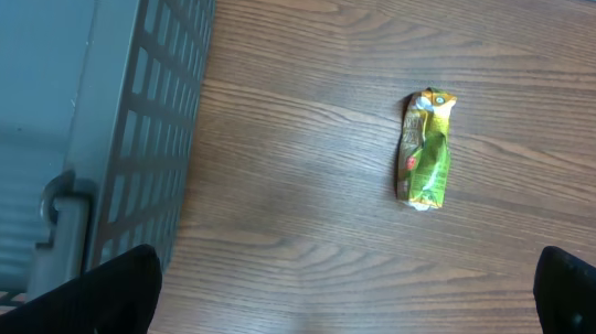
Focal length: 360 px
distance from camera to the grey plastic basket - 172mm
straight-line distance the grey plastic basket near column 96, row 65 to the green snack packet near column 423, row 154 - 305mm
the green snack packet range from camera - 390mm
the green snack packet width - 55mm
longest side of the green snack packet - 137mm
